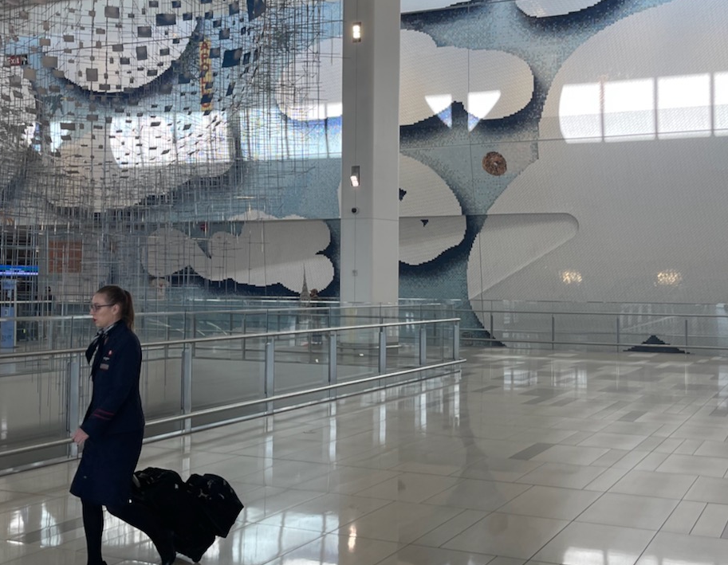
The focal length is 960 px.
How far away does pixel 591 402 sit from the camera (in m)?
10.2

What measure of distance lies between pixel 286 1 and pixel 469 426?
3910mm

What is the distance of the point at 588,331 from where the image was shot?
57.9 feet

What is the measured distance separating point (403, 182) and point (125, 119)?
1469 cm

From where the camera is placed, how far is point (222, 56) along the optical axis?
6627 mm

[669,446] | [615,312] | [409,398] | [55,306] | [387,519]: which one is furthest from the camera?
[615,312]

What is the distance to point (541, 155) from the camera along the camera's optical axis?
19318 millimetres

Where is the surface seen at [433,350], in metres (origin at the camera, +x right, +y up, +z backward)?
(0.94, -0.91, -12.97)

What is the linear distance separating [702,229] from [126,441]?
15700mm

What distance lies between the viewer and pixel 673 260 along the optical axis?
1809 cm

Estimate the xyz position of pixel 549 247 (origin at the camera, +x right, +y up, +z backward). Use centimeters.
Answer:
(376, 71, -1934)

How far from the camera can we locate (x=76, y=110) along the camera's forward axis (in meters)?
6.01

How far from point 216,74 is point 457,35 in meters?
14.9

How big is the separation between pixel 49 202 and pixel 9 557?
9.50 feet

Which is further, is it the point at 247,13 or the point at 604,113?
the point at 604,113

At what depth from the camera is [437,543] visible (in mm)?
4725

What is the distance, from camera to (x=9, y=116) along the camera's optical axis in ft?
19.8

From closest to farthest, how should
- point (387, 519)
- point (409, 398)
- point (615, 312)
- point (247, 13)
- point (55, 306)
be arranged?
point (387, 519) → point (247, 13) → point (409, 398) → point (55, 306) → point (615, 312)

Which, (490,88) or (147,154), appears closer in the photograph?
(147,154)

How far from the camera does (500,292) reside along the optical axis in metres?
19.8

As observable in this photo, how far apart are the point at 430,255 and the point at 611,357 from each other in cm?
563

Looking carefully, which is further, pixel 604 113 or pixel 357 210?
pixel 604 113

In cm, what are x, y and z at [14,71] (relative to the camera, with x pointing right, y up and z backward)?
(-216, 131, -592)
